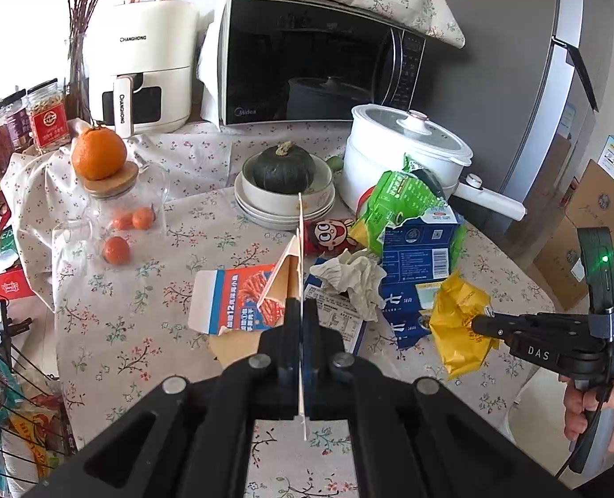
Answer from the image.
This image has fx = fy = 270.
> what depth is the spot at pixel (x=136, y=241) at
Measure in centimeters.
37.6 centimeters
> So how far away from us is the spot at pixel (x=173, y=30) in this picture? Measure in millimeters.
337 millimeters
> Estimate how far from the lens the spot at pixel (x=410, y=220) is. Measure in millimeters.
355 millimeters
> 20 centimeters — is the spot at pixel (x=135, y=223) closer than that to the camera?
no
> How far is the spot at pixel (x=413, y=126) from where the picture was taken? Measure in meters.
0.418 meters
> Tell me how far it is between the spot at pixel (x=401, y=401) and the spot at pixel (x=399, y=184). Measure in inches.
13.7 inches
